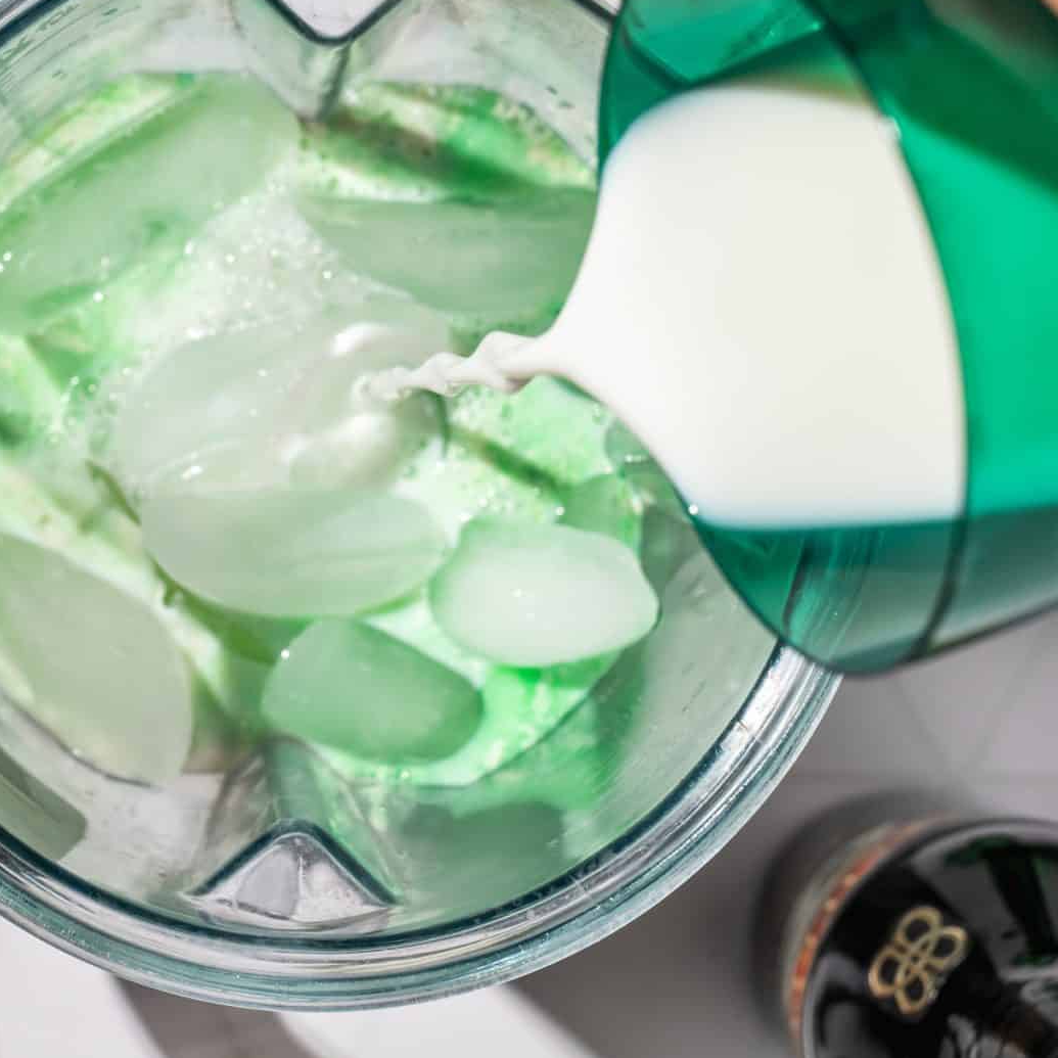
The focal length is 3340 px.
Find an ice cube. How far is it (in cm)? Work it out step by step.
Pixel: (275, 405)
Edge pixels: (110, 442), (443, 339)
Size in the image = sqrt((443 - 110)**2 + (442 - 339)**2) = 349 px
Real size ~ 5.0 cm
Distance from the camera = focal length * real size / size in the image = 3340 * 5.0 / 349 = 47.9 cm
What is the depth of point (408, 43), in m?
0.494
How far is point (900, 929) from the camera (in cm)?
49.7
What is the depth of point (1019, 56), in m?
0.373
